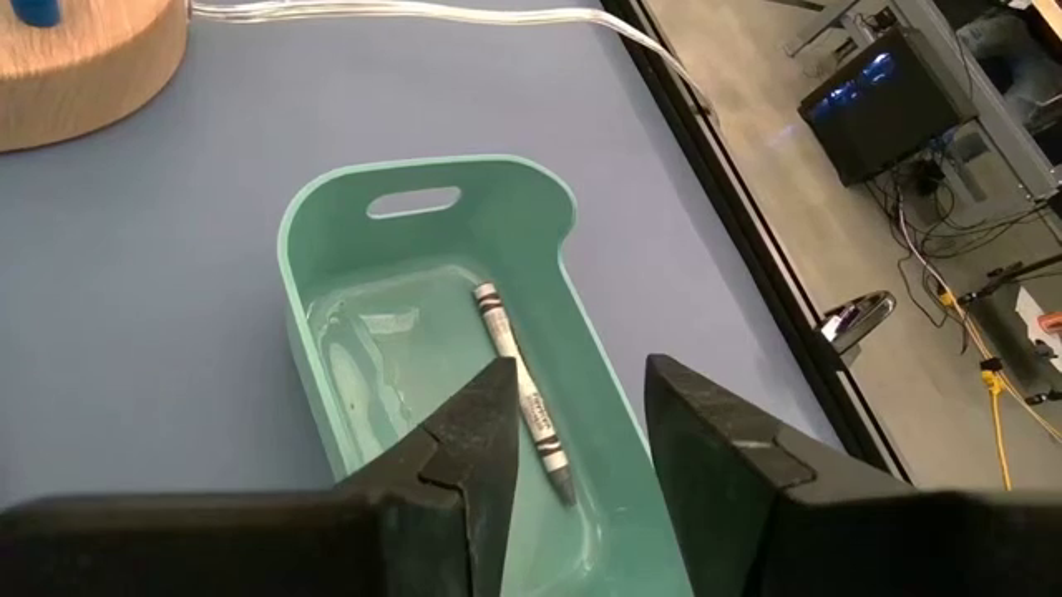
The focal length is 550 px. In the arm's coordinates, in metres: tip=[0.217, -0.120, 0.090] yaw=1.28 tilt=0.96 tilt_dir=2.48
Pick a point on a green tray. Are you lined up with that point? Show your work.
Green tray: pixel (399, 357)
Going straight down, the gripper lands at: (425, 479)
Gap right in the image ≈ -0.015 m
Gap up in the image ≈ 0.043 m
Image right, in the arm's axes = (cos(yaw), sin(yaw)) = (cos(1.28), sin(1.28)) = (0.287, 0.958)
Image up, in the arm's axes = (-sin(yaw), cos(yaw)) = (-0.958, 0.287)
Move = gap right · image right + gap up · image up = -0.015 · (0.287, 0.958) + 0.043 · (-0.958, 0.287) = (-0.045, -0.002) m
New position = tip + move = (0.217, -0.120) + (-0.045, -0.002) = (0.172, -0.122) m
Length of the move = √((-0.045)² + (-0.002)²) = 0.045 m
Lined up (within 0.02 m)? 0.045 ≥ 0.02, so no
